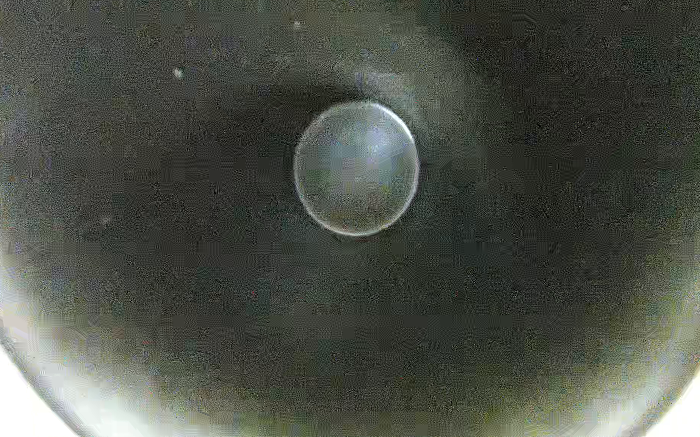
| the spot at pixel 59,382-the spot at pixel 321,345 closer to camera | The spot at pixel 59,382 |
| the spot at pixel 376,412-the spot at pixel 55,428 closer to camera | The spot at pixel 55,428 |
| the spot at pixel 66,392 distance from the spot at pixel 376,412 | 2 in |
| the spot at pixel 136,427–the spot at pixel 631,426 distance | 3 in |
